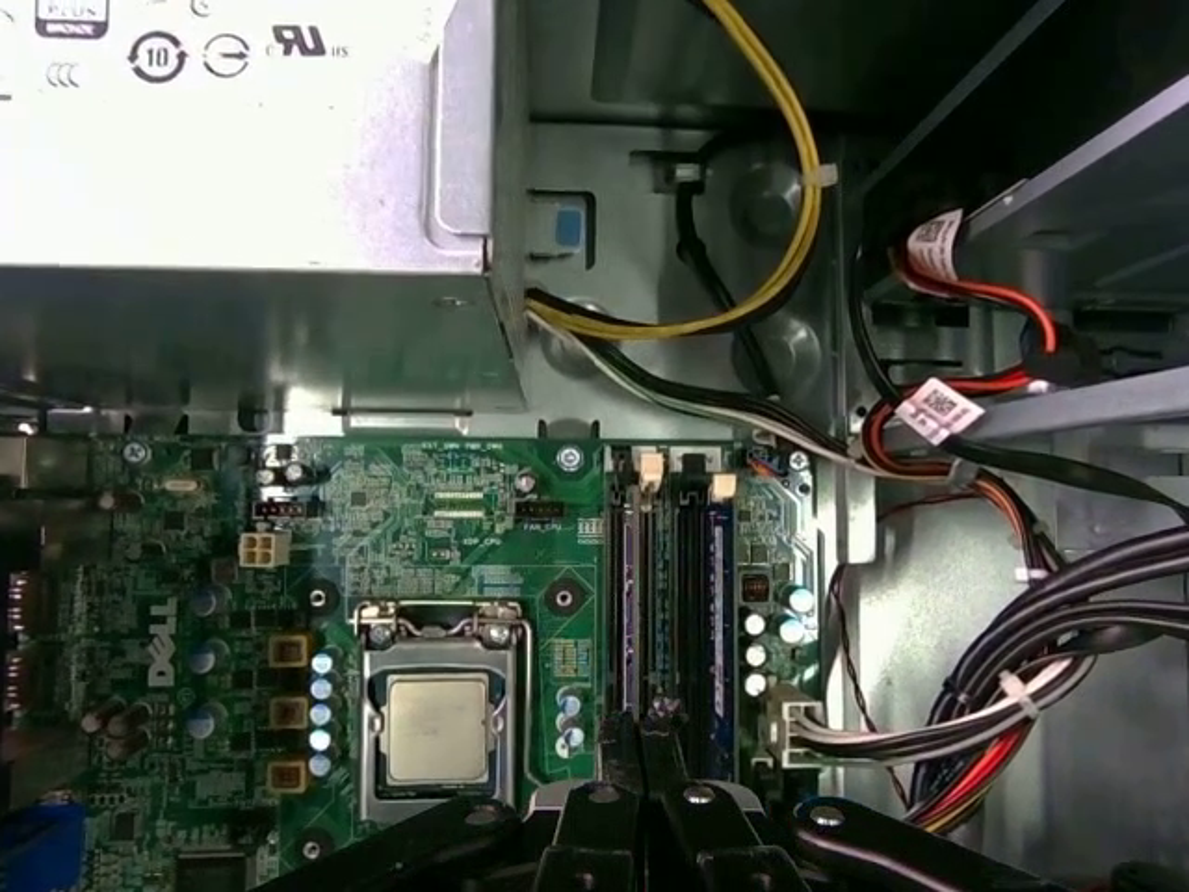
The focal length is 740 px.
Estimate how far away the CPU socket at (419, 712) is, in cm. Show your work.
Physical span ≈ 4.6 cm
Endpoints: (363, 712), (519, 712)
Span in pixels = 519 - 363 = 156 px
Depth = focal length · physical span / span in pixels = 740 · 4.6 / 156 = 21.8 cm
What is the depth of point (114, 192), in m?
0.089
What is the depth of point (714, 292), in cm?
24.6
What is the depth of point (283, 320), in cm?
11.5
